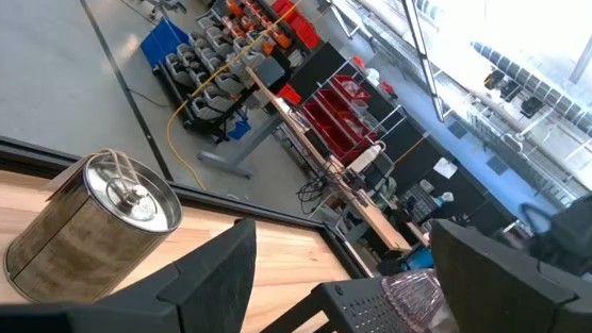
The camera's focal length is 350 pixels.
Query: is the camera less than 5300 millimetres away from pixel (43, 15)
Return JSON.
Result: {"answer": true}
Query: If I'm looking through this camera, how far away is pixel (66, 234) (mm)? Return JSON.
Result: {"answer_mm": 231}
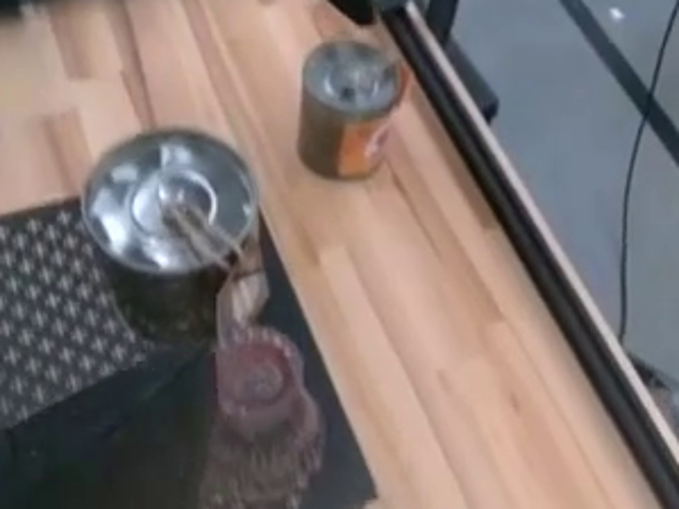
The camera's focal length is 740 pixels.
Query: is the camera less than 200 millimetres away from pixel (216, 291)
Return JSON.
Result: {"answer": false}
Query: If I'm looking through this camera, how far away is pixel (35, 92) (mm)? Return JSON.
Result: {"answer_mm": 639}
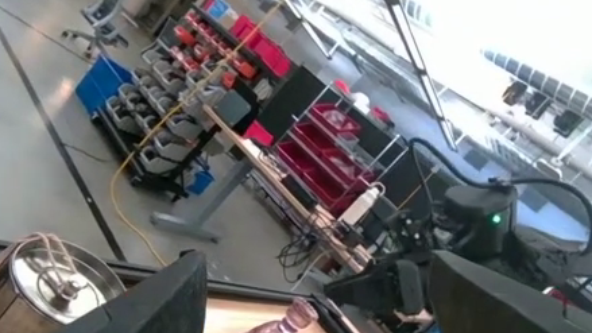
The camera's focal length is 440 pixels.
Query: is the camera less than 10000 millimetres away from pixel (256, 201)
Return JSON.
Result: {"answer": true}
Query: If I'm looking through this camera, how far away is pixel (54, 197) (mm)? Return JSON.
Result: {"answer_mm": 2563}
